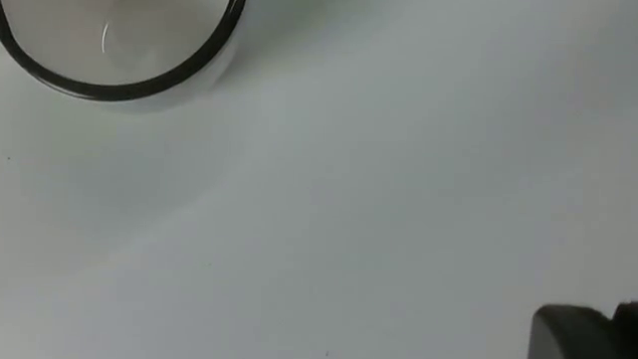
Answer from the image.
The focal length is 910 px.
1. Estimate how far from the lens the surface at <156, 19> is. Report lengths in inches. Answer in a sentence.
The surface at <156, 19> sits 12.6 in from the camera.
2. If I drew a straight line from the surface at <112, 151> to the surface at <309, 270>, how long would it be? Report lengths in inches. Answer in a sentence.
Between the surface at <112, 151> and the surface at <309, 270>, the distance is 3.3 in.
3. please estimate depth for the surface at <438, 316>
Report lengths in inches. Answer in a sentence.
The distance between the lens and the surface at <438, 316> is 12.5 in.
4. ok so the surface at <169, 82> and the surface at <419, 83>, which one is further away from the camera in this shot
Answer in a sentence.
Of the surface at <169, 82> and the surface at <419, 83>, the one farther from the camera is the surface at <419, 83>.
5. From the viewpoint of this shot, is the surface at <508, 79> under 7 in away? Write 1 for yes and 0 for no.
0
